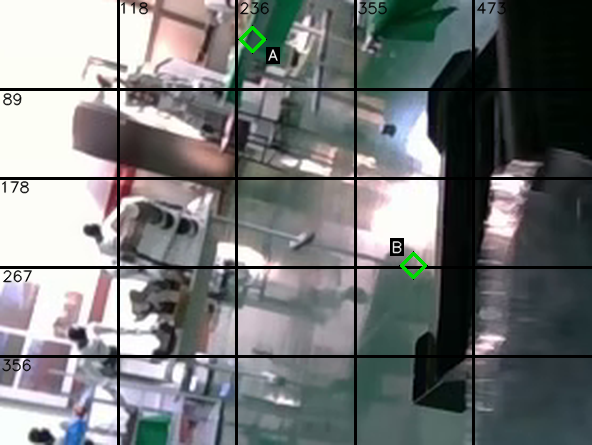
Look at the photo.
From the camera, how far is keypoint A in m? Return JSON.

{"value_m": 6.19}

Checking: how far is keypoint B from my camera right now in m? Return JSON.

{"value_m": 3.58}

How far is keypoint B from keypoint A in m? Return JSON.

{"value_m": 3.09}

